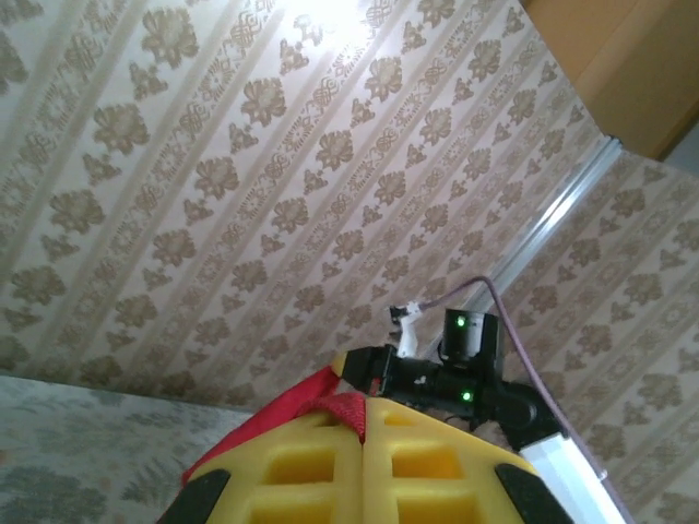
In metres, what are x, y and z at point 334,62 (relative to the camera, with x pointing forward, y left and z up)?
(0.628, 0.027, 0.297)

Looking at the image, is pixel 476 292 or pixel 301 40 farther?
pixel 476 292

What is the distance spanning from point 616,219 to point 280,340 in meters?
0.753

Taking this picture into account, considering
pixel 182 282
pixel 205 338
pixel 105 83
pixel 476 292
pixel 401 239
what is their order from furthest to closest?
pixel 476 292
pixel 401 239
pixel 205 338
pixel 182 282
pixel 105 83

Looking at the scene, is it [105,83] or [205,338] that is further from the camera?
[205,338]

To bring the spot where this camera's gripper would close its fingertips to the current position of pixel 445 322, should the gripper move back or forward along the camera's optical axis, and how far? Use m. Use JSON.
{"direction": "forward", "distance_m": 0.420}

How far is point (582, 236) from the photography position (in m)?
0.935

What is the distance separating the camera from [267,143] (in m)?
0.651

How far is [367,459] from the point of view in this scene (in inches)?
2.60

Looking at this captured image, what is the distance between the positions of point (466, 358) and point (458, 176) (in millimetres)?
462

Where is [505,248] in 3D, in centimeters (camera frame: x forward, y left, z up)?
(103.1, -36.8, 3.5)

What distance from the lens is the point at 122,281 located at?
669 millimetres

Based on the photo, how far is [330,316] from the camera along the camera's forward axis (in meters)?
0.903

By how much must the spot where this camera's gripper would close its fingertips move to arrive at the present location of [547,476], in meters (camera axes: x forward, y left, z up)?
(0.341, -0.199, -0.186)

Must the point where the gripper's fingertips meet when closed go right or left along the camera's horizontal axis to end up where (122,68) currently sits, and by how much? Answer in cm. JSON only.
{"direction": "left", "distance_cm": 28.8}

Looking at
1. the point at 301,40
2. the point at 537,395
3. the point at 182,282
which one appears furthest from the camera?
the point at 182,282

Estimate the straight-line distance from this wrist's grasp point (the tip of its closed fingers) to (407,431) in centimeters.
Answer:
2.2

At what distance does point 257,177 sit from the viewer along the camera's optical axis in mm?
672

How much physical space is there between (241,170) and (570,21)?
5.829 ft

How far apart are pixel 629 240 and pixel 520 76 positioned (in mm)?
404

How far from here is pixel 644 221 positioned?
85.8 cm

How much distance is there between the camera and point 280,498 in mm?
58

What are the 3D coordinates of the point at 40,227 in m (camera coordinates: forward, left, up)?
(0.580, 0.430, 0.048)

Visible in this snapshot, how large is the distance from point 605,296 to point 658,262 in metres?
0.113

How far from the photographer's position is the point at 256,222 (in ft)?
2.341

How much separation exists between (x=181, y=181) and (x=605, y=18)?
1.882 metres

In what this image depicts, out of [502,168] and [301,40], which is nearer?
[301,40]
